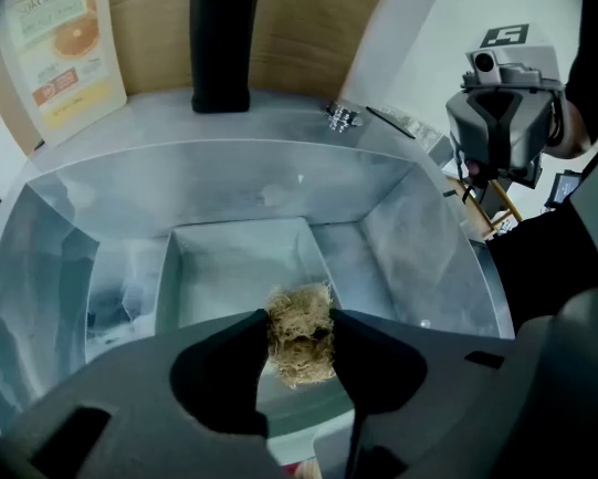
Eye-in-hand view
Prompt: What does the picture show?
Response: It shows a tan fibrous scrubber at your dark gripper fingertips above a grey sink-like basin holding a pale rectangular container, with another gripper device at the upper right and a carton with an orange fruit picture at the upper left.

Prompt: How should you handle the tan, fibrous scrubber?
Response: Grip it gently but firmly around its middle, since it is soft and can squash or shed fibres.

Prompt: The fibre scrubber at (299,356) vs the point at (228,272), which is nearer the lens? Return JSON.
Response: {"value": "fibre scrubber"}

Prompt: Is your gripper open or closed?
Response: Your gripper is partly closed, with its fingers around the tan scrubber.

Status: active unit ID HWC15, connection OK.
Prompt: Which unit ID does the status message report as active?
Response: The active unit ID is HWC15.

